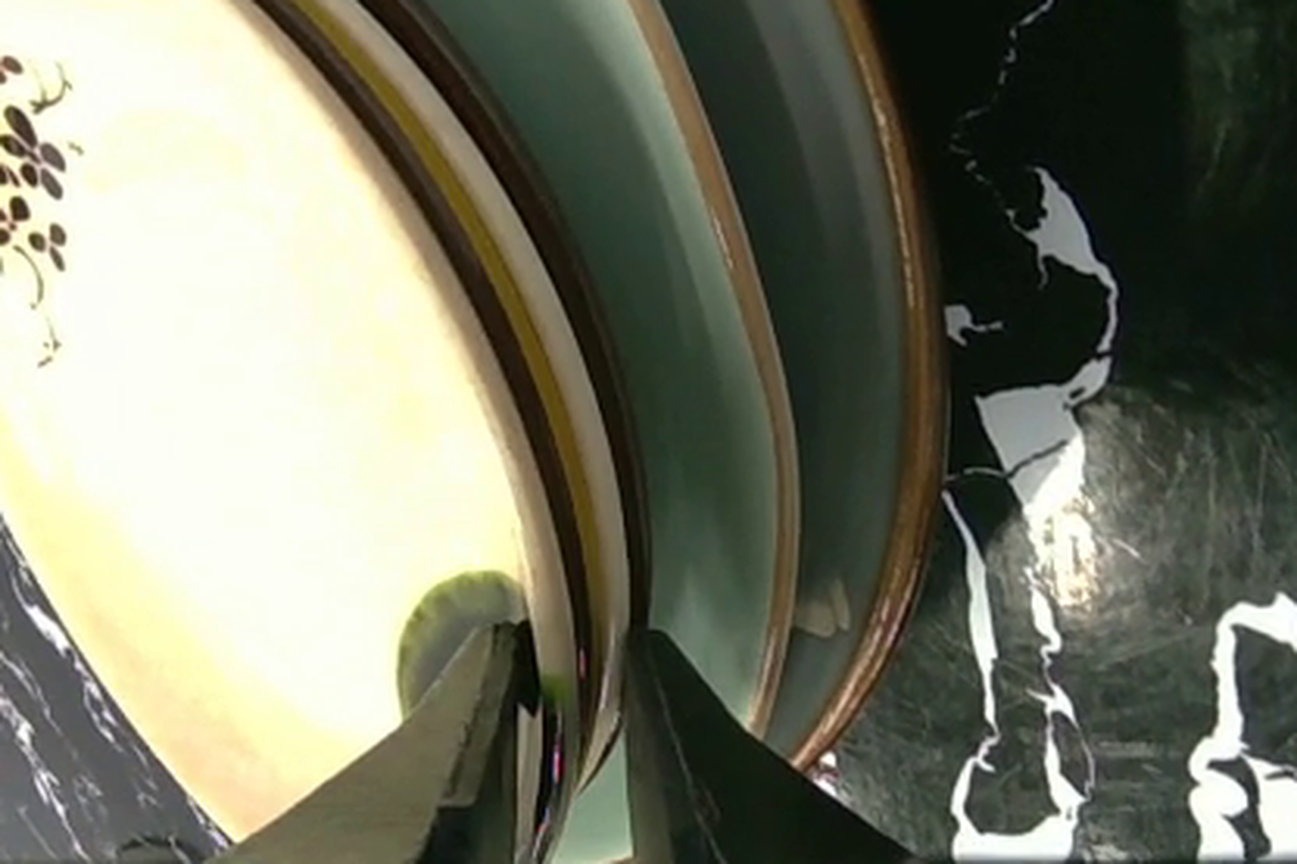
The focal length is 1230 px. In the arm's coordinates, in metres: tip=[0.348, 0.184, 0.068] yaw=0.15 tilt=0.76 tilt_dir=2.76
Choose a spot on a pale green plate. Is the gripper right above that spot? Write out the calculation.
Pale green plate: pixel (746, 235)
Where the gripper would land: (815, 474)
Gap right in the image ≈ 0.013 m, ignoring height (the point only appears left of the landing spot because of the viewpoint)
Gap up in the image ≈ 0.051 m
Image right, in the arm's axes = (cos(yaw), sin(yaw)) = (cos(0.15), sin(0.15)) = (0.989, 0.149)
Image up, in the arm's axes = (-sin(yaw), cos(yaw)) = (-0.149, 0.989)
Move = gap right × image right + gap up × image up = 0.013 × (0.989, 0.149) + 0.051 × (-0.149, 0.989) = (0.005, 0.052) m
Target = tip + move = (0.348, 0.184) + (0.005, 0.052) = (0.353, 0.236) m
Distance to move = √(0.005² + 0.052²) = 0.052 m
Lined up (within 0.02 m)? 0.052 ≥ 0.02, so no
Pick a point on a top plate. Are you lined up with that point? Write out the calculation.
Top plate: pixel (201, 329)
Where the gripper would land: (815, 474)
Gap right in the image ≈ -0.071 m
Gap up in the image ≈ 0.024 m
Image right, in the arm's axes = (cos(yaw), sin(yaw)) = (cos(0.15), sin(0.15)) = (0.989, 0.149)
Image up, in the arm's axes = (-sin(yaw), cos(yaw)) = (-0.149, 0.989)
Move = gap right × image right + gap up × image up = -0.071 × (0.989, 0.149) + 0.024 × (-0.149, 0.989) = (-0.074, 0.013) m
Target = tip + move = (0.348, 0.184) + (-0.074, 0.013) = (0.274, 0.197) m
Distance to move = √((-0.074)² + 0.013²) = 0.075 m
Lined up (within 0.02 m)? 0.075 ≥ 0.02, so no
